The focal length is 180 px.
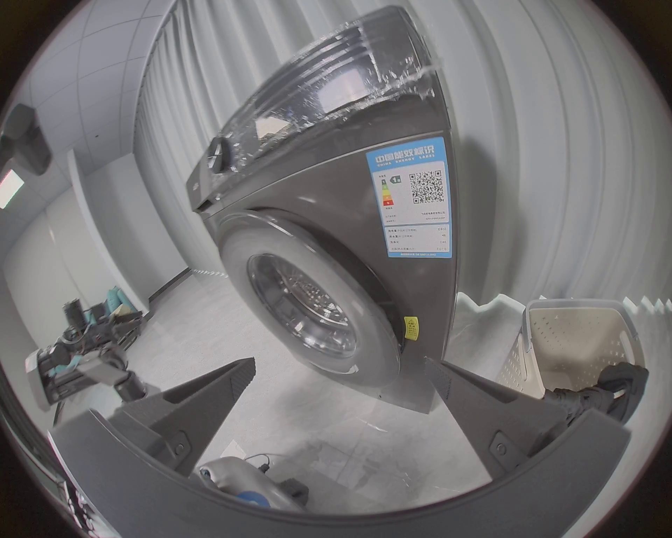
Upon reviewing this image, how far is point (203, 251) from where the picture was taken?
206.6cm

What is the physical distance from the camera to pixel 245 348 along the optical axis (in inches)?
38.29

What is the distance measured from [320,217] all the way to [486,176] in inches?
23.86

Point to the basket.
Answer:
[574, 337]

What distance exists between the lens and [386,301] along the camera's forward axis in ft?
0.745

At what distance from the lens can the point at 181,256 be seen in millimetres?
2913

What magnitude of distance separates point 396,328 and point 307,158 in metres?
0.248

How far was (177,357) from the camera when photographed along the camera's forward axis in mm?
1045

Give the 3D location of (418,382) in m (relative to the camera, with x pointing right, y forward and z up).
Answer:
(0.174, 0.329, -0.242)

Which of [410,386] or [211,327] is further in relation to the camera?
[211,327]

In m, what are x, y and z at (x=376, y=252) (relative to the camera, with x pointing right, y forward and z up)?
(0.045, 0.203, 0.018)

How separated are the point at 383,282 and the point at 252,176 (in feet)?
0.756

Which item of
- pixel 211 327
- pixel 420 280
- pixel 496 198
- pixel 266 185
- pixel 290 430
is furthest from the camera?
pixel 211 327

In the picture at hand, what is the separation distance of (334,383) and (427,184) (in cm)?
75.8

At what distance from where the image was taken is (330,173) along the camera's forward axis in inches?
6.74

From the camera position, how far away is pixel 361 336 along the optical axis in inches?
10.17

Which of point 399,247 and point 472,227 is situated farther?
point 472,227

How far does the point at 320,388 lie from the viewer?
26.06 inches
